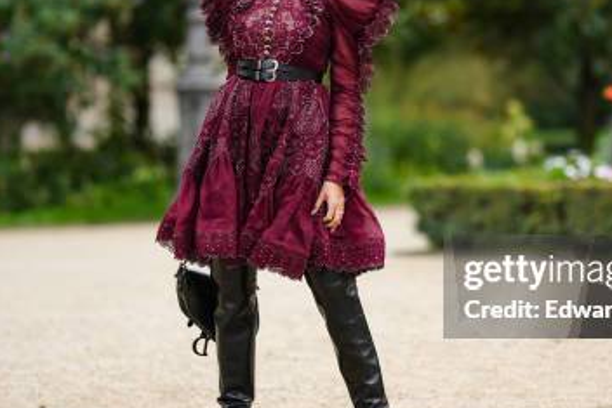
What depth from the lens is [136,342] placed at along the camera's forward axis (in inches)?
365

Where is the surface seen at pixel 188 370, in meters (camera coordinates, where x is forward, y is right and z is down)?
(8.21, -0.51, 0.73)

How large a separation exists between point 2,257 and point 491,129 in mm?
13543

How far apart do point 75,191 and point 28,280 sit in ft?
24.4

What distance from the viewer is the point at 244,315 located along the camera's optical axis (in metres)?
5.81

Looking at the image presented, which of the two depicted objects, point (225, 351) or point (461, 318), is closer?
point (225, 351)

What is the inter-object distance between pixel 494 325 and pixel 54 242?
811 cm

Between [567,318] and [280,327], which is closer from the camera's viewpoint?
[567,318]

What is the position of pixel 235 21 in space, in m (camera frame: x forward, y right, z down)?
(5.71, -0.22, -0.56)

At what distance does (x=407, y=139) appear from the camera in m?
25.3

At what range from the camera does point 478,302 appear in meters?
8.03

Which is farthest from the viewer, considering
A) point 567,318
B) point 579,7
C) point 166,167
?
point 579,7

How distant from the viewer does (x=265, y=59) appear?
565 cm

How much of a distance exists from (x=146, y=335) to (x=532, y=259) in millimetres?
2389

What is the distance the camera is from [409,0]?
23.9 metres

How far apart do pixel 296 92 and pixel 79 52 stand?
14378 mm

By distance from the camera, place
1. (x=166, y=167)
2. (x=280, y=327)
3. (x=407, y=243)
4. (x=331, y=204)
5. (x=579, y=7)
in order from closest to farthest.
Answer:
(x=331, y=204) < (x=280, y=327) < (x=407, y=243) < (x=166, y=167) < (x=579, y=7)

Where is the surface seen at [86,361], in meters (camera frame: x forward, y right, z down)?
(8.59, -1.01, 0.73)

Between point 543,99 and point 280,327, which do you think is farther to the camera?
point 543,99

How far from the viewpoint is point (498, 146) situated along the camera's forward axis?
2682 cm

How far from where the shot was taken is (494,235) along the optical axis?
13363 millimetres

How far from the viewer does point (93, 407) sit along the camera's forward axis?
722 centimetres

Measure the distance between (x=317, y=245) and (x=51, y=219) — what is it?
13615 mm
